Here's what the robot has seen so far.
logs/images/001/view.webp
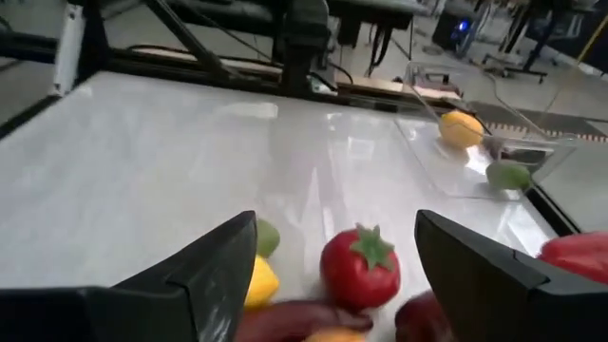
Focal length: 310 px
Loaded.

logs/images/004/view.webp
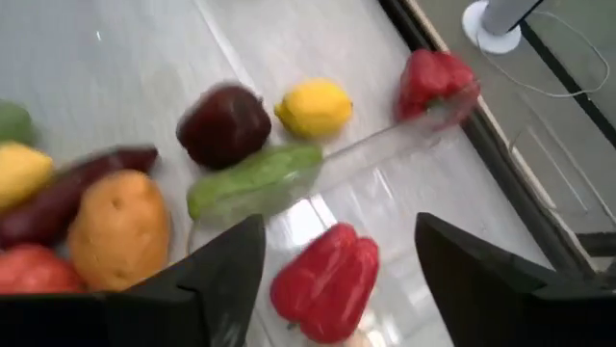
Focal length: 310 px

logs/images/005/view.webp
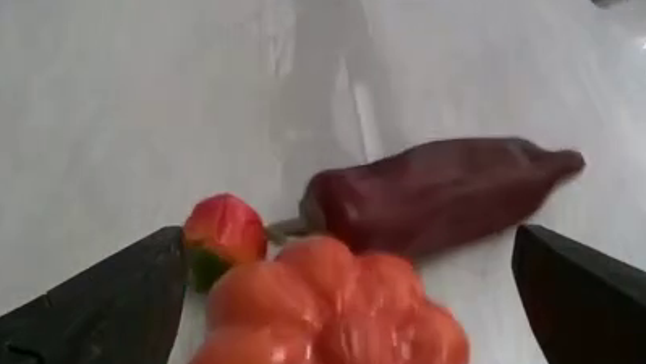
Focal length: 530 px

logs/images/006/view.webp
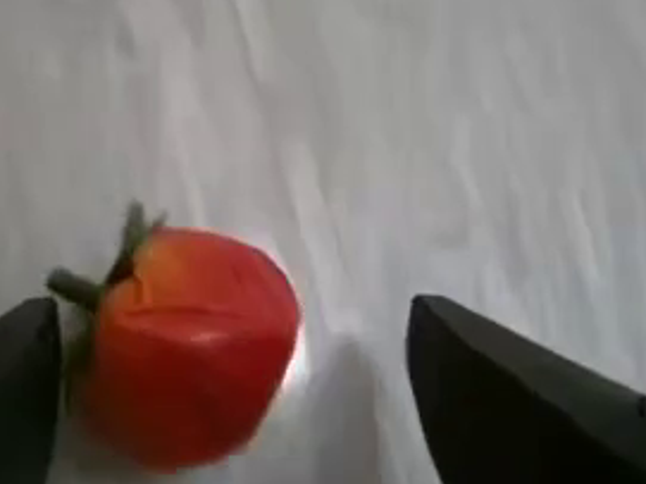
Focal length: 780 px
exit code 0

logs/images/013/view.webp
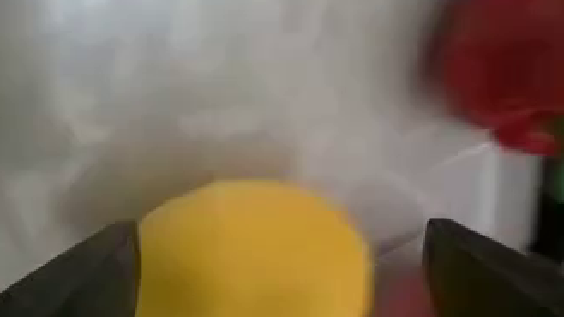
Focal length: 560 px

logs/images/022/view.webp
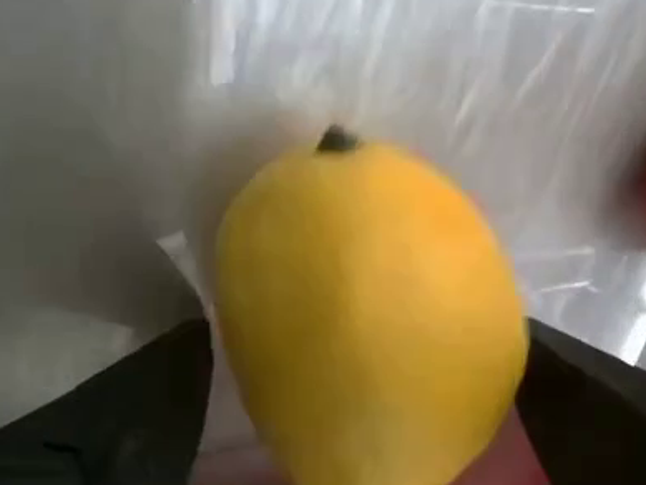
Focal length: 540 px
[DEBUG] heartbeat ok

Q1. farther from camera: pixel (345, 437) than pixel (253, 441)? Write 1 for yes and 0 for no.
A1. 0

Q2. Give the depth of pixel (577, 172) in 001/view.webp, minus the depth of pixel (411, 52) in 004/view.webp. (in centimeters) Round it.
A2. 208cm

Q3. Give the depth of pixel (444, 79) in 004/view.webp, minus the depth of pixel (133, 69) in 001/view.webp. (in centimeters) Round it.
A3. -29cm

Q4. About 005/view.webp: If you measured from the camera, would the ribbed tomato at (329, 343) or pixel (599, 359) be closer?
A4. pixel (599, 359)

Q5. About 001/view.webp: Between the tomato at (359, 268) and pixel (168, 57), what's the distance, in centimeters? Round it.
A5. about 56cm

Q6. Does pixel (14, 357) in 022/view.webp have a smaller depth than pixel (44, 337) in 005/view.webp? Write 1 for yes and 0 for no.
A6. 0

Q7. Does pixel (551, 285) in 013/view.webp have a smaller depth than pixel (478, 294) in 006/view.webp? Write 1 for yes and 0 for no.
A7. 1

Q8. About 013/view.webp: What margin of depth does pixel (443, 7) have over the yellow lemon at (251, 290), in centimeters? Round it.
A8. about 5cm

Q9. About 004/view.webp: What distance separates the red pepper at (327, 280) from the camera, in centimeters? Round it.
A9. about 22cm

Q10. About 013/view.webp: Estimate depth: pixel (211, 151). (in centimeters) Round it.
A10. about 15cm

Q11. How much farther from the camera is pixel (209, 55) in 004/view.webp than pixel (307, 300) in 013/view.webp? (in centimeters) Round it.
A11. 20cm

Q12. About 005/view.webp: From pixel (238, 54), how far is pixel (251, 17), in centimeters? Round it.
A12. about 4cm

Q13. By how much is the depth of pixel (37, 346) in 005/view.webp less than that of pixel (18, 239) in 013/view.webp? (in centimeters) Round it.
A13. 7cm

